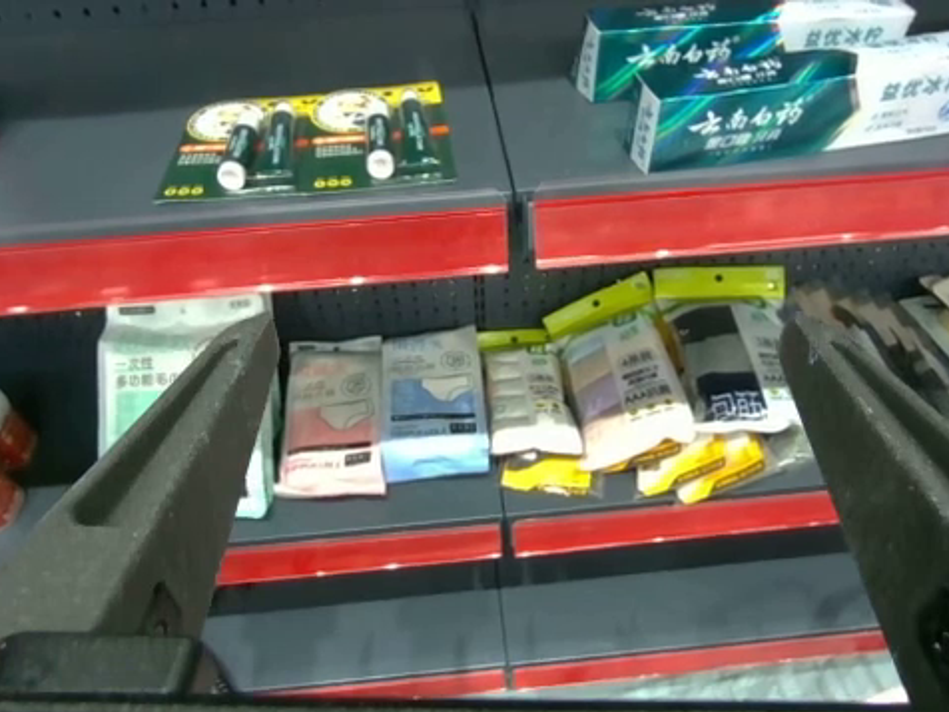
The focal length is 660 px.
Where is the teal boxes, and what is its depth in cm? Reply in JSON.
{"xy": [756, 80], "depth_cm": 37.6}
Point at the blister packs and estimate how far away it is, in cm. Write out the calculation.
Position in the image: (308, 138)
Edge pixels: (174, 156), (450, 130)
Size in the image = sqrt((450 - 174)^2 + (156 - 130)^2) = 277 px
Real size: about 17.9 cm
Depth = focal length * real size / size in the image = 660 * 17.9 / 277 = 42.6 cm
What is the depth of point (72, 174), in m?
0.420
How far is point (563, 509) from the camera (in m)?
0.701
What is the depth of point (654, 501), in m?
0.692
